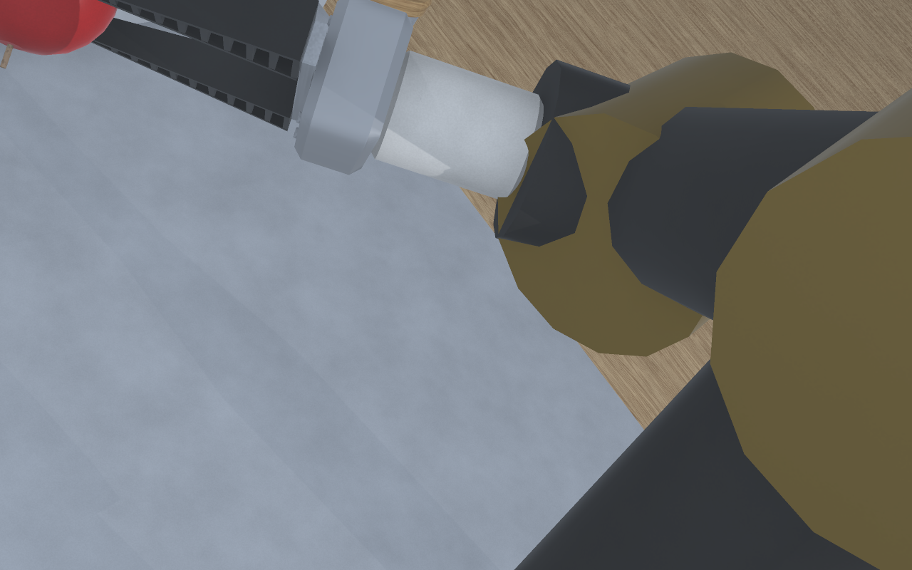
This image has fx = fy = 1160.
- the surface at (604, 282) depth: 0.502 m
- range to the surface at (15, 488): 0.641 m
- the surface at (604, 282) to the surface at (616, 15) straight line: 2.600 m
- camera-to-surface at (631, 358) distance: 2.226 m
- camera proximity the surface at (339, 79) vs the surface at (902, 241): the surface at (902, 241)
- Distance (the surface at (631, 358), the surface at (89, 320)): 1.606 m
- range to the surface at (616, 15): 2.984 m
